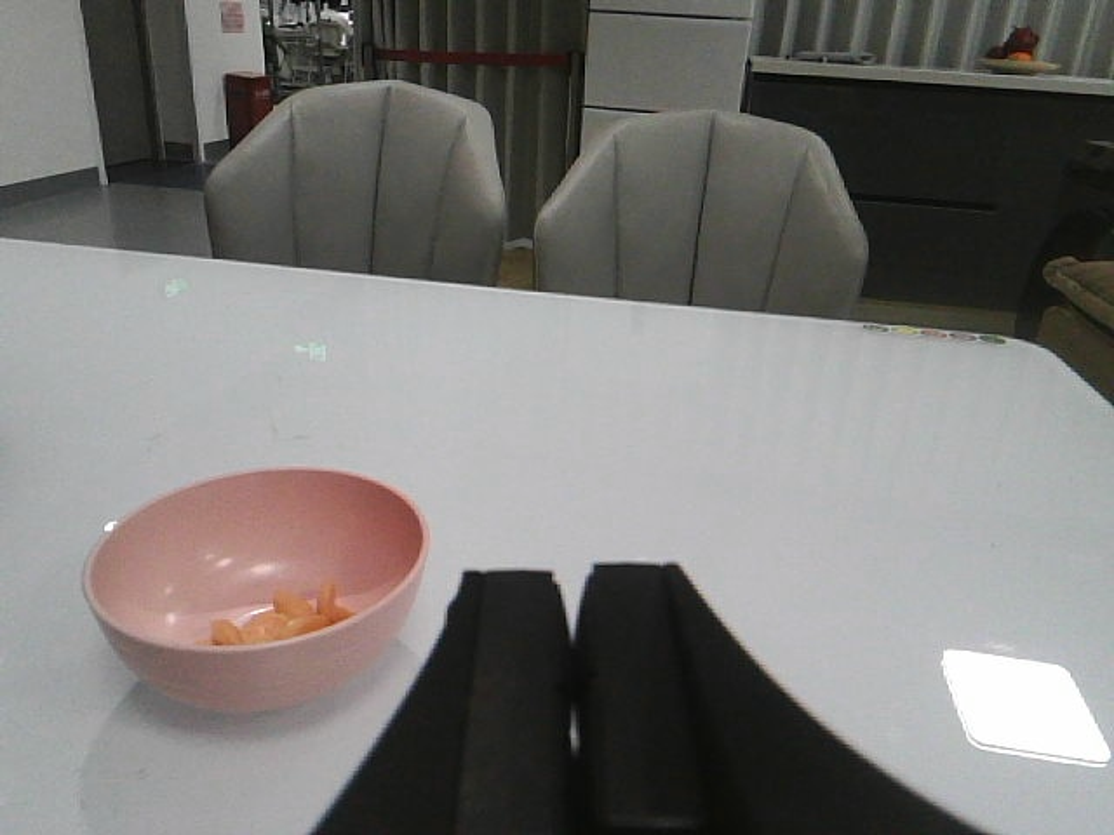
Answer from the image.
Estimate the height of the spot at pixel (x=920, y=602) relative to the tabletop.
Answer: ~0.0cm
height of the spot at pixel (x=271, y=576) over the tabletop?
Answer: ~1.8cm
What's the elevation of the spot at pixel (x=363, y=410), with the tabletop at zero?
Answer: ~0.0cm
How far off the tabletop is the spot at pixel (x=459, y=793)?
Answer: ~20.4cm
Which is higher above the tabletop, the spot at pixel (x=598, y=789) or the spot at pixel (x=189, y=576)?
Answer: the spot at pixel (x=598, y=789)
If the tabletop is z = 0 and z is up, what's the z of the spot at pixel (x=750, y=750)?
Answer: ~20.7cm
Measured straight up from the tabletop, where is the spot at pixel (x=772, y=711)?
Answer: ~20.6cm
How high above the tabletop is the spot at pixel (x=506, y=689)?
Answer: ~20.1cm
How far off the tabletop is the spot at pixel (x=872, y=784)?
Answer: ~20.9cm
